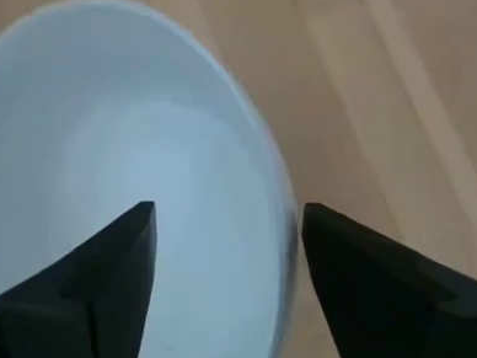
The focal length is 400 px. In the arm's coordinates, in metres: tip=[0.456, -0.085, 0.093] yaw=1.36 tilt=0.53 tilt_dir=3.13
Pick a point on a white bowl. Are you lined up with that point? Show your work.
White bowl: pixel (103, 121)
Spot straight below the gripper: (232, 226)
Offset right in the image ~ -0.052 m
Offset up in the image ~ 0.042 m
Image right, in the arm's axes = (cos(yaw), sin(yaw)) = (cos(1.36), sin(1.36)) = (0.209, 0.978)
Image up, in the arm's axes = (-sin(yaw), cos(yaw)) = (-0.978, 0.209)
Move = offset right * image right + offset up * image up = -0.052 * (0.209, 0.978) + 0.042 * (-0.978, 0.209) = (-0.052, -0.042) m
New position = tip + move = (0.456, -0.085) + (-0.052, -0.042) = (0.404, -0.127) m
Length of the move = sqrt((-0.052)**2 + (-0.042)**2) = 0.067 m
Lined up (within 0.02 m)? 0.067 >= 0.02, so no
